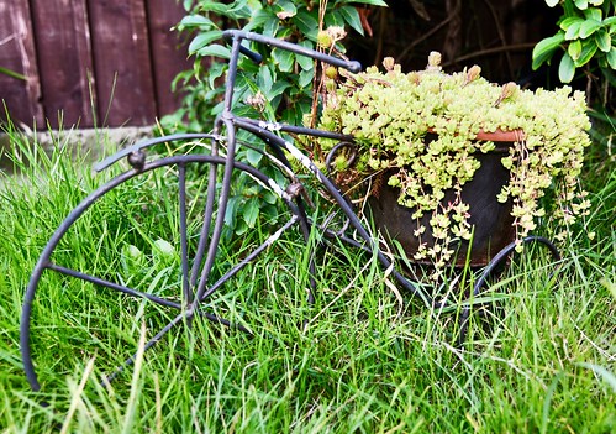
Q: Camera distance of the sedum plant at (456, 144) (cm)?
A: Maybe 108.0cm.
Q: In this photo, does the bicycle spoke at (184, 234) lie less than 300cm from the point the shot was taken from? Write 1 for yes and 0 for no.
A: 1
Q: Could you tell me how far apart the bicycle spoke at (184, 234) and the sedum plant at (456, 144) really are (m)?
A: Just about 0.353m.
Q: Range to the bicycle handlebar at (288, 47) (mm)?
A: Looks like 1026mm.
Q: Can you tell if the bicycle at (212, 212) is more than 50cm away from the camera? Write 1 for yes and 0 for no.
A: 1
